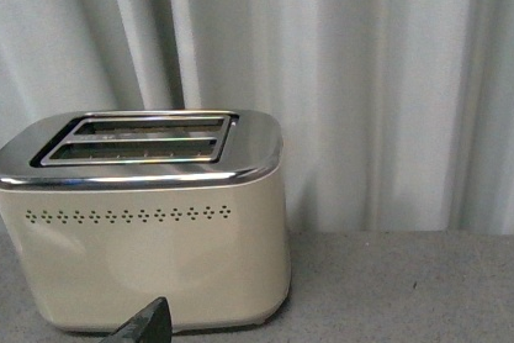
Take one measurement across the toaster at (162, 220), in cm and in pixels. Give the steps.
True size ≈ 23.7 cm
Endpoints: (5, 224), (285, 218)
Size in pixels = √((285 − 5)² + (224 − 218)²) = 280 px
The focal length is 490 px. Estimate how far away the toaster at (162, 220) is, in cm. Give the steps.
Depth = focal length × true size / size in pixels = 490 × 23.7 / 280 = 41.5 cm
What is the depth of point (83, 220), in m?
0.404
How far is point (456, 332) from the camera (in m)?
0.486
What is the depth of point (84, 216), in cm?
40.2
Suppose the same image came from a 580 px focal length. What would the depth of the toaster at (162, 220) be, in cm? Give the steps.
Depth = focal length × true size / size in pixels = 580 × 23.7 / 280 = 49.1 cm
